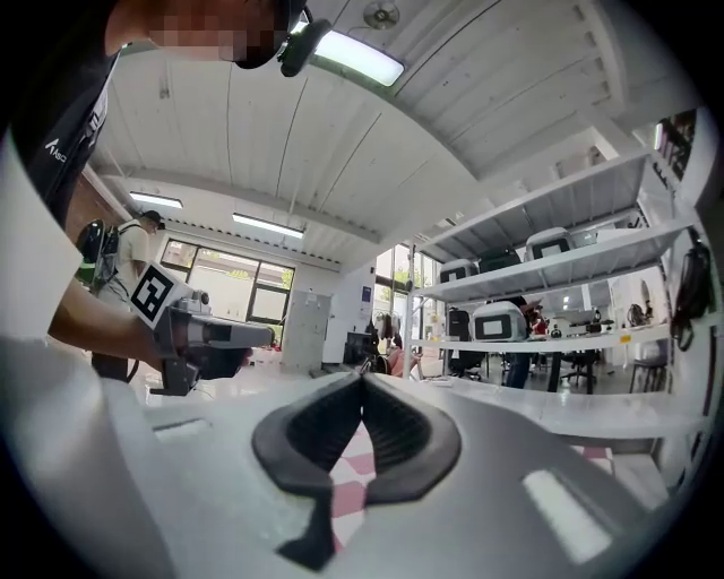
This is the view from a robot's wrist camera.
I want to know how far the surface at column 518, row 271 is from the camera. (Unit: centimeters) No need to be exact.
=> Around 75 cm.
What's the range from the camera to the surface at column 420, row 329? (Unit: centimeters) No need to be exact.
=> I'd estimate 636 cm.
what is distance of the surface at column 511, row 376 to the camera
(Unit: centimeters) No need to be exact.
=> About 134 cm.
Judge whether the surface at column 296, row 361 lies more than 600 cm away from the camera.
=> No
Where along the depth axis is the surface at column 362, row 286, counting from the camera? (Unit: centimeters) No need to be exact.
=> Depth: 511 cm.
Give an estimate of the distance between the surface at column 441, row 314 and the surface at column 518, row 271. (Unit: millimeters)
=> Approximately 623 mm.
